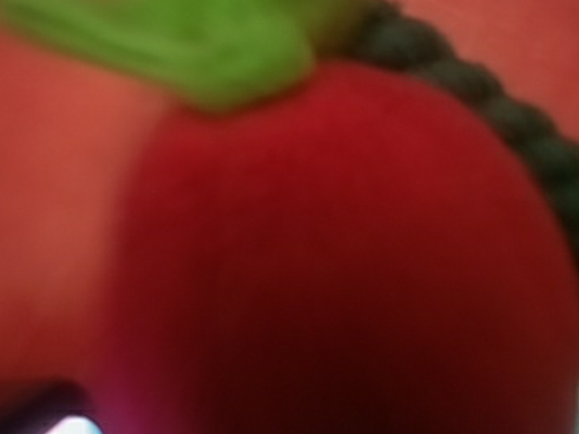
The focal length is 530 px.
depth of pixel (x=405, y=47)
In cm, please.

Approximately 7.5 cm.

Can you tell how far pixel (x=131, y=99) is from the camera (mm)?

79 mm, roughly.

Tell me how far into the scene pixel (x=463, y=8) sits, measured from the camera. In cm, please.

The camera is 8.0 cm from pixel (x=463, y=8).

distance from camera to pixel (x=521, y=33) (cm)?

I'd estimate 8.0 cm.

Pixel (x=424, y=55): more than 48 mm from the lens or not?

Yep.

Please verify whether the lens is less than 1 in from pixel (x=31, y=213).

Nope.

